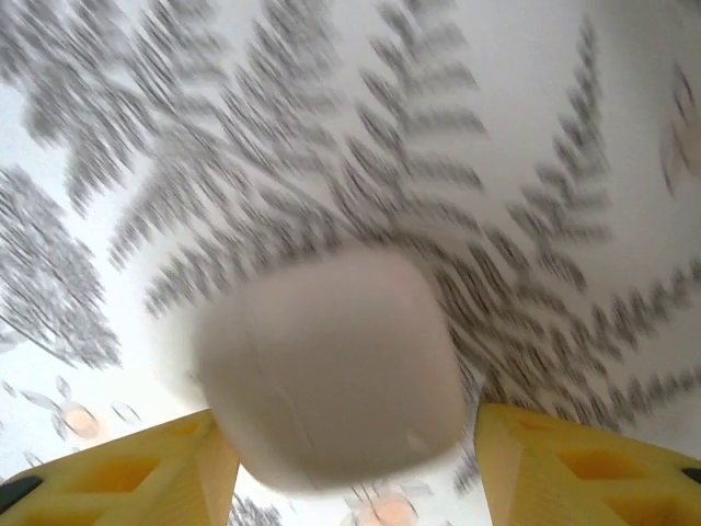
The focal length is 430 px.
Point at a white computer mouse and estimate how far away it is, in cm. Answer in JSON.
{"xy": [326, 362], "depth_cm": 7.6}
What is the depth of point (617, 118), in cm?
7.0
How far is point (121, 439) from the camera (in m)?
0.07
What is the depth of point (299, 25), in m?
0.07
